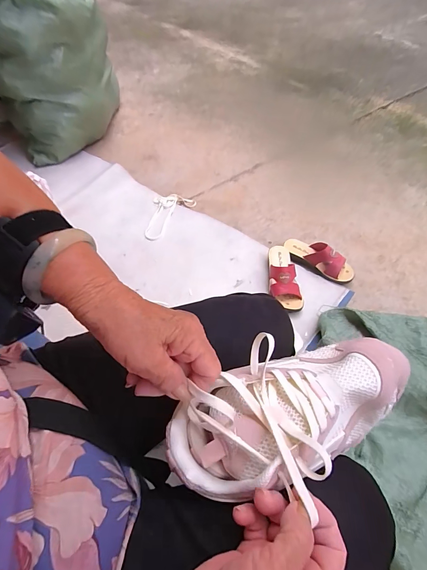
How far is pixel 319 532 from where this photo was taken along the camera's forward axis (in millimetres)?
200

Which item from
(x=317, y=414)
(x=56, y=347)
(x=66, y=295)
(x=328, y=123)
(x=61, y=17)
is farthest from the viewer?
(x=328, y=123)

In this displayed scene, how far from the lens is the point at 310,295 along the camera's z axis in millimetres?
877

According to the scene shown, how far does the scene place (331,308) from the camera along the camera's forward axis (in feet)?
2.797

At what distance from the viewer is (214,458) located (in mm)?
255

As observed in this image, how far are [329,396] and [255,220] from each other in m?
0.904

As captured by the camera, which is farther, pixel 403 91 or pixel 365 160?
pixel 403 91

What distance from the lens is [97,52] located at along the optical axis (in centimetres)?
144.6

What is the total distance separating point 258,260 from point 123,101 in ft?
4.084

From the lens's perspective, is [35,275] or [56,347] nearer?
[35,275]

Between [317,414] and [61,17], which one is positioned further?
[61,17]

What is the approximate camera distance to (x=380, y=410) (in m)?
0.268

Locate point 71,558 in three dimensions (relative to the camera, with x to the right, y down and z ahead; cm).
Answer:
(-9.6, 18.6, 20.3)

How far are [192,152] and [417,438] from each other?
1286 mm

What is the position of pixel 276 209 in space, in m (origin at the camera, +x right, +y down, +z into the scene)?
(0.220, -0.256, 1.094)

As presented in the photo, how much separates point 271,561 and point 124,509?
0.150 meters

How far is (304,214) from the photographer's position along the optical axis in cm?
106.9

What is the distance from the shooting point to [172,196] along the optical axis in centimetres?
117.9

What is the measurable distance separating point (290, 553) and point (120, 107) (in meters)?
1.906

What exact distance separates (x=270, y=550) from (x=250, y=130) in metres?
1.459

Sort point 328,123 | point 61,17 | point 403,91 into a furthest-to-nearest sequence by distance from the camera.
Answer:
point 403,91, point 328,123, point 61,17

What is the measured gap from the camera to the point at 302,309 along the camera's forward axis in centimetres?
84.6

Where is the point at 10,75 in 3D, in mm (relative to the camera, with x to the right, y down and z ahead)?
(-671, -690, 1135)
